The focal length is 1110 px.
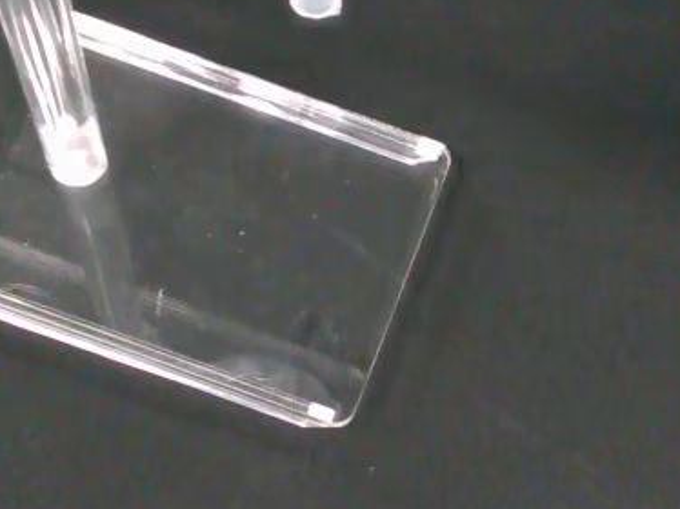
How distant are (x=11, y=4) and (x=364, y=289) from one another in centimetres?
12.1

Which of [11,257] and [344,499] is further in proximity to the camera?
[11,257]

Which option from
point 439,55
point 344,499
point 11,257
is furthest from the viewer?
point 439,55

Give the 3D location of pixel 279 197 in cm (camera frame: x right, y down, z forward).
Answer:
(-1.8, -1.7, 33.0)

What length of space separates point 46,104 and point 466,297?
0.414ft

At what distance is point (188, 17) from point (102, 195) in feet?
0.232

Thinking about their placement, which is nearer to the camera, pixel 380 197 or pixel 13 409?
pixel 13 409

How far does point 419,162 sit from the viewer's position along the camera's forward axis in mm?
339

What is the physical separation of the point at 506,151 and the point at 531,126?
0.044ft

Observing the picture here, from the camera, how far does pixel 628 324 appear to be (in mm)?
322

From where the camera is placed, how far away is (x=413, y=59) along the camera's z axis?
360 mm

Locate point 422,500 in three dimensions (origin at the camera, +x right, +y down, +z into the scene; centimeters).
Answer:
(2.2, 6.6, 29.4)

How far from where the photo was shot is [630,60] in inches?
14.41

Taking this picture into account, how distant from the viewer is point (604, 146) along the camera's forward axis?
350mm

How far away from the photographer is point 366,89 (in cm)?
35.3

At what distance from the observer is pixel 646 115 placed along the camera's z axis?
357mm

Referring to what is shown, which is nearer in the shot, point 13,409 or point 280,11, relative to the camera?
point 13,409

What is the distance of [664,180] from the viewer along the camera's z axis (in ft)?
1.136

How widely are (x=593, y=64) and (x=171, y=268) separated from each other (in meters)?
0.155

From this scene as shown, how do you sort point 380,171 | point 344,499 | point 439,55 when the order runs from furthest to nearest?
point 439,55, point 380,171, point 344,499

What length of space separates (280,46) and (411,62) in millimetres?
42

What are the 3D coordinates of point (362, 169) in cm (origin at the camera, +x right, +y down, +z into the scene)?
(0.7, -2.6, 33.6)

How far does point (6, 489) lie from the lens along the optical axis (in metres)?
0.288
